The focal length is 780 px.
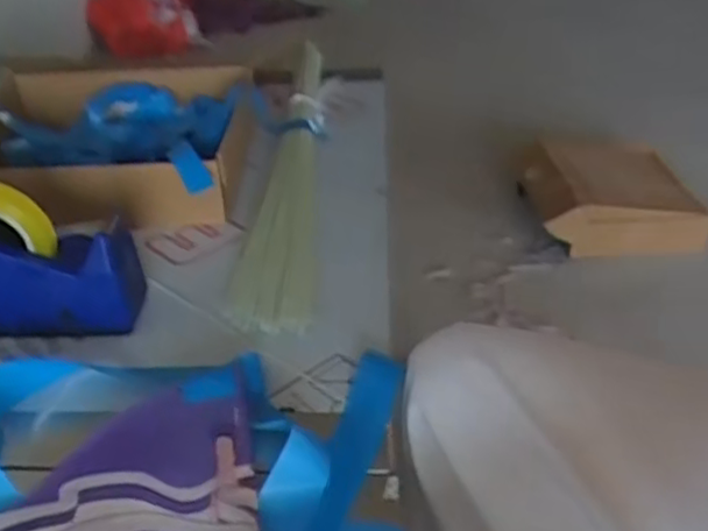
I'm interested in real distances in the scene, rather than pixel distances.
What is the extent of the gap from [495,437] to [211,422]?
0.665ft

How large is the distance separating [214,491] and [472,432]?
0.179 m

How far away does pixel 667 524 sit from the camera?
453 mm

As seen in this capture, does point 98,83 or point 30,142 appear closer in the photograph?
point 30,142

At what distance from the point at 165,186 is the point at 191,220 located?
0.048 m

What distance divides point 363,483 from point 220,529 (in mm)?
105

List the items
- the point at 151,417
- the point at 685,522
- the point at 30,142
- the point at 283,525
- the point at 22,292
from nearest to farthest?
the point at 685,522, the point at 283,525, the point at 151,417, the point at 22,292, the point at 30,142

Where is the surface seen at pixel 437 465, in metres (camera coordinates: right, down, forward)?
(0.061, 0.147, 0.576)

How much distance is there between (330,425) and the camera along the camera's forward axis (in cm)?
59.8

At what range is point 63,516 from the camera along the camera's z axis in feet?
1.667

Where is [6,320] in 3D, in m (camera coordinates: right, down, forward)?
(-0.317, 0.051, 0.693)

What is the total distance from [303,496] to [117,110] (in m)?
0.700

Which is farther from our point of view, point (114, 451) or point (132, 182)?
point (132, 182)

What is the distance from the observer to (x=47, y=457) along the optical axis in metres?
0.608

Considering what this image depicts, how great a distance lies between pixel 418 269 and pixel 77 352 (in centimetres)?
105.2

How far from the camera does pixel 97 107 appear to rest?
103.4 centimetres

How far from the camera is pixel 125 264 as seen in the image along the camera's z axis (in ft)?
2.202

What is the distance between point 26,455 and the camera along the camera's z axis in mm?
605

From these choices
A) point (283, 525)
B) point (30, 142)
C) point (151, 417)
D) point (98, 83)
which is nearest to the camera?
point (283, 525)

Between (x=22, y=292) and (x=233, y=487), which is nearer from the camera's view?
(x=233, y=487)

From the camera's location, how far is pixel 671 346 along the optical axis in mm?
1546

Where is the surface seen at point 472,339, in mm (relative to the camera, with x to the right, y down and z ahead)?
(87, 55, 581)

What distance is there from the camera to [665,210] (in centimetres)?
171.6
